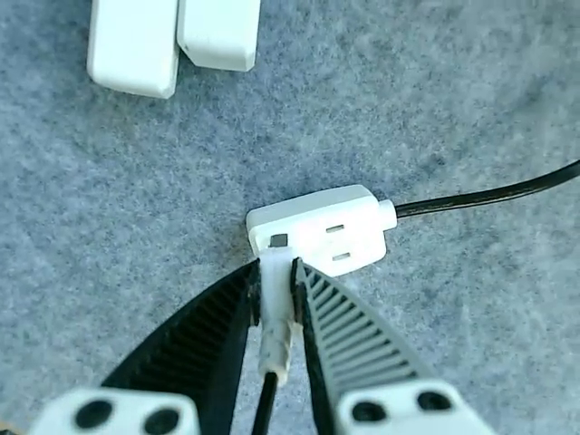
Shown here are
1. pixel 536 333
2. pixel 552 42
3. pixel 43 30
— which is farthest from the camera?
pixel 536 333

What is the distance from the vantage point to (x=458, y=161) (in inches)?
6.41

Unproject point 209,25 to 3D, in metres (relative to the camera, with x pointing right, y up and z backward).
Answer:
(-0.021, 0.050, -0.108)

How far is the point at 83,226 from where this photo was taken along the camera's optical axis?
0.490ft

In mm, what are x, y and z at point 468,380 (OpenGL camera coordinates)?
(89, -81, -205)

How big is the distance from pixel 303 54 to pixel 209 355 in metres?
0.102

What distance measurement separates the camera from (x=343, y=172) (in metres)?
0.157

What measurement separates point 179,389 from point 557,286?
0.186 metres

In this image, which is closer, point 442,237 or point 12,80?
point 12,80

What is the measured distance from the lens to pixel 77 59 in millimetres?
131

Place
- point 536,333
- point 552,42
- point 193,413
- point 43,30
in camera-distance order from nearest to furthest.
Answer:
point 193,413 < point 43,30 < point 552,42 < point 536,333

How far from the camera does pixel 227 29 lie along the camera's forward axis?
10.8 cm

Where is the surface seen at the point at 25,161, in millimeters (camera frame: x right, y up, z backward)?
(-89, 19, -139)

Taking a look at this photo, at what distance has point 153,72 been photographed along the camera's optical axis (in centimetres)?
11.2

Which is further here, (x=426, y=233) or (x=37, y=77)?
(x=426, y=233)

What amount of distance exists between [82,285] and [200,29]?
10.6cm

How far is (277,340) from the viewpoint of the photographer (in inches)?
4.67

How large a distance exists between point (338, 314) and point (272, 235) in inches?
1.77

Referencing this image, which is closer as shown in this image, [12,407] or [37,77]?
[37,77]

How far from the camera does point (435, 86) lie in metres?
0.151

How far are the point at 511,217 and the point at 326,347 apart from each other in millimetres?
124

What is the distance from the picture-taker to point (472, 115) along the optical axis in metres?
0.157

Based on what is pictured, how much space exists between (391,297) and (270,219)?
2.84 inches
